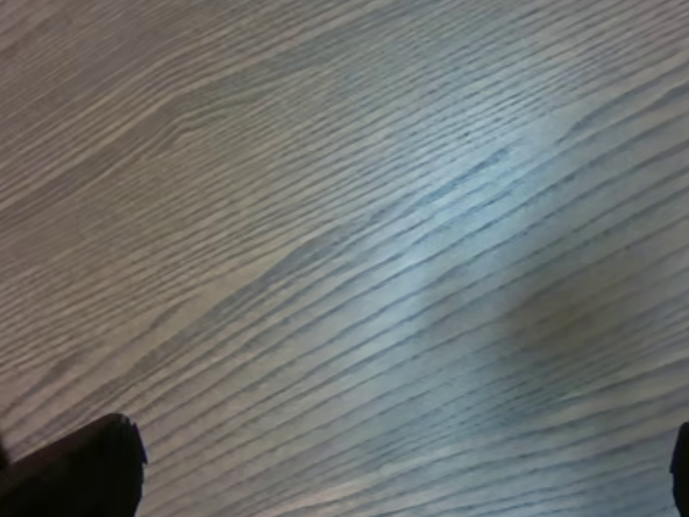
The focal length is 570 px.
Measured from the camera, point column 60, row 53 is 337 mm away.
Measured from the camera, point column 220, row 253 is 311 mm away.
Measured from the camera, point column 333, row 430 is 296 mm away.
